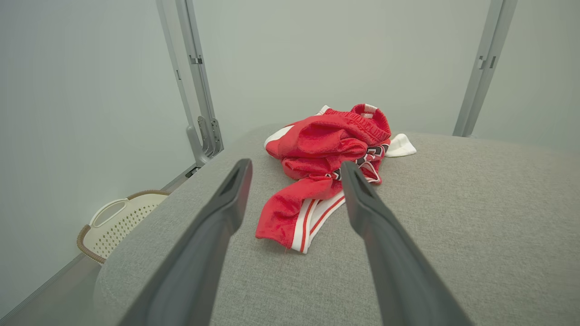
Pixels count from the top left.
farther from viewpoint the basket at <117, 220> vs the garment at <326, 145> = The basket.
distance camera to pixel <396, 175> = 33 centimetres.
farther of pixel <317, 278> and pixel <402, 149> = Pixel <402, 149>.
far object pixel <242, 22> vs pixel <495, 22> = Pixel <242, 22>.
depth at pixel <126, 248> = 27 centimetres.
